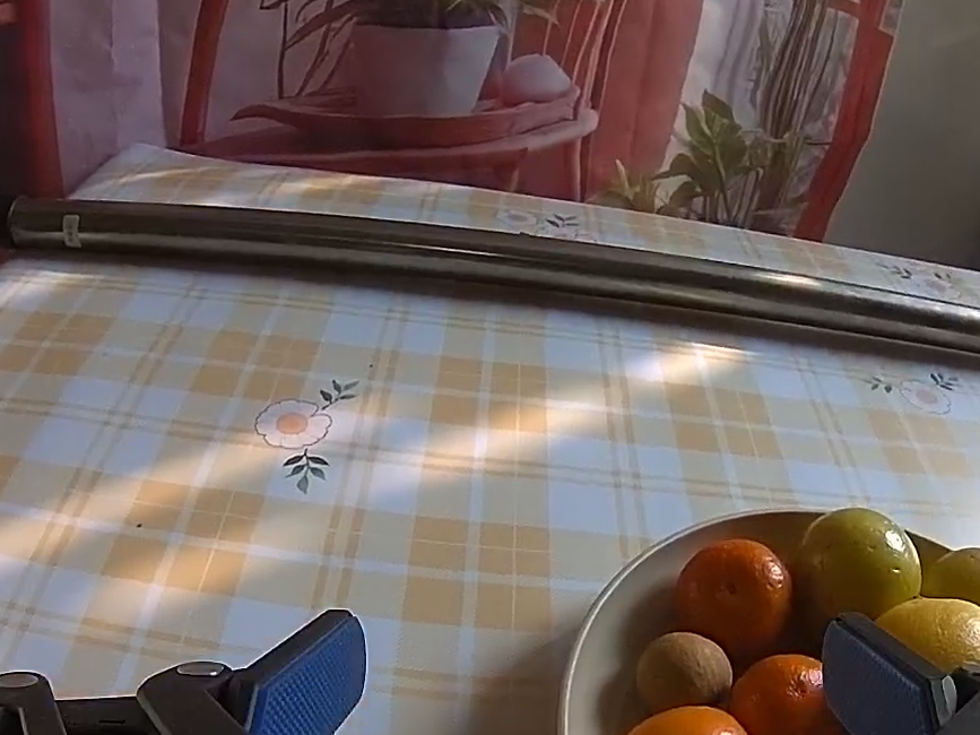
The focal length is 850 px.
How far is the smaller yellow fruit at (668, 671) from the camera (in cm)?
24.8
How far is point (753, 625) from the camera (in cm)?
25.0
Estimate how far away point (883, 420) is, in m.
0.407
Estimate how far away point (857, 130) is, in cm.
109.6
